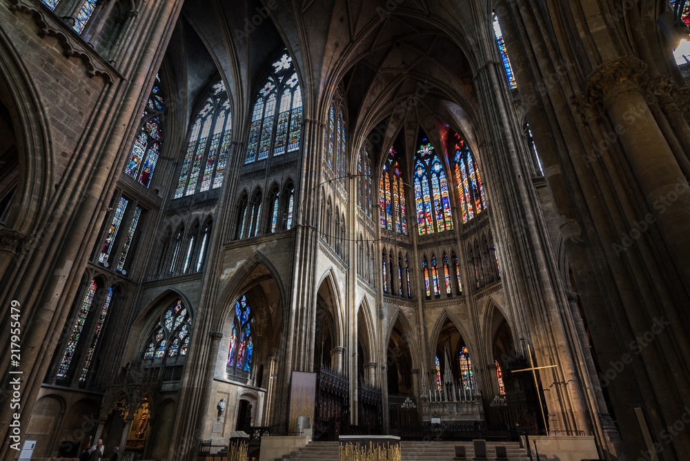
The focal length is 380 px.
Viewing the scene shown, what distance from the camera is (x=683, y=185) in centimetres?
406

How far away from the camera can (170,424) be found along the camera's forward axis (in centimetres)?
1466

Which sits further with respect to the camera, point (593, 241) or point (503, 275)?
point (503, 275)

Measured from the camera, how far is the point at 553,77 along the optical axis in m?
6.08

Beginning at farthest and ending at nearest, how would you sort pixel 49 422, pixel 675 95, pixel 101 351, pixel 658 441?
pixel 101 351
pixel 49 422
pixel 675 95
pixel 658 441

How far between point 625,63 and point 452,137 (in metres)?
22.4

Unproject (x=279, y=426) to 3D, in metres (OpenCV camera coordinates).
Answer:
(-2.12, 6.29, 12.06)

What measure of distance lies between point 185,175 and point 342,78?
10494 millimetres

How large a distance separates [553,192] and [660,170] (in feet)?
4.93

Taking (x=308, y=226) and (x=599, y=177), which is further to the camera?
(x=308, y=226)

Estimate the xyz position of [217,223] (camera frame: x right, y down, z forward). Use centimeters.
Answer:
(-582, -33, 1717)

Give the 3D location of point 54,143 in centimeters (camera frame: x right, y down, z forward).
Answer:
(-539, -162, 697)

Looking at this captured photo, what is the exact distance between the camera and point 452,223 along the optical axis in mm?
24141

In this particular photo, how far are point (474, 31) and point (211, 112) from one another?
49.3ft

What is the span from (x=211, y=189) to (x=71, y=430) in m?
11.6

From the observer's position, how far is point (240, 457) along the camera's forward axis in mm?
10391

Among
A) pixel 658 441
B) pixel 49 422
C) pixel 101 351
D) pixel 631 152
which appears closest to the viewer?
pixel 658 441

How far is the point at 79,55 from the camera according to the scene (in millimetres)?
7594

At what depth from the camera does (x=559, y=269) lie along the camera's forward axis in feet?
38.3

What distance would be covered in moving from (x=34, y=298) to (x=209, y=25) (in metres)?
18.9

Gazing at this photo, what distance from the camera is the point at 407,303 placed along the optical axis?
22.8m

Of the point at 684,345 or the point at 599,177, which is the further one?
the point at 599,177

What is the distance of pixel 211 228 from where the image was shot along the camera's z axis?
18500 mm
